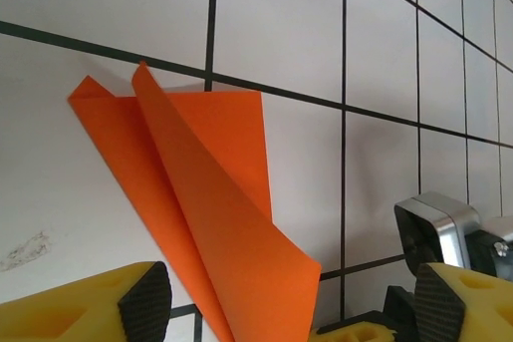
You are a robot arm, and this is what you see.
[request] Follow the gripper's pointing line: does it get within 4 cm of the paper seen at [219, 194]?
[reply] Yes
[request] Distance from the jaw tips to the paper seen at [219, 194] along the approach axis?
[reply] 4.8 cm
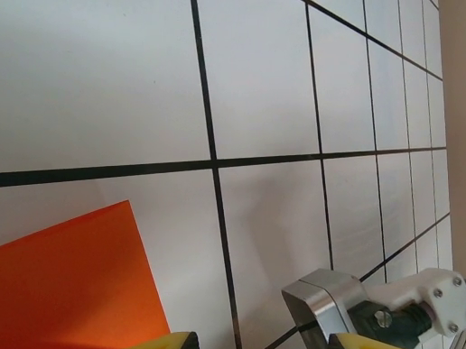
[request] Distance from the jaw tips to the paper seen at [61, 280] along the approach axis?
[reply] 2.0 cm
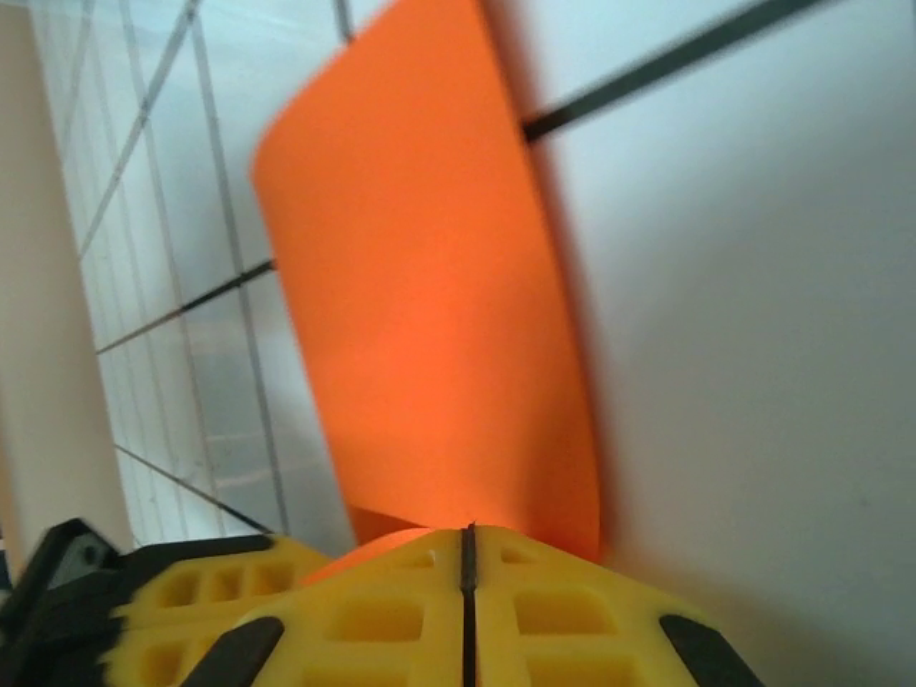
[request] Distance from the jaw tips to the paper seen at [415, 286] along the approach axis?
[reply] 4.4 cm
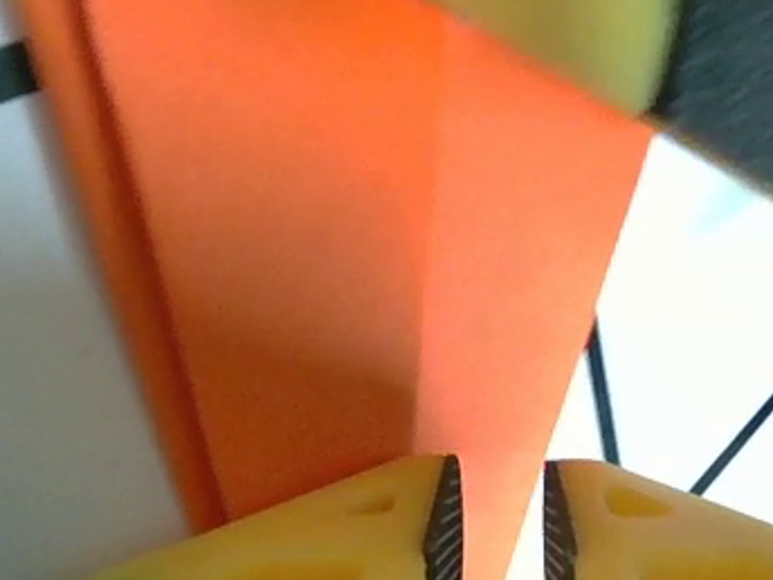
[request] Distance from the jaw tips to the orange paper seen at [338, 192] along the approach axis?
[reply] 0.7 cm
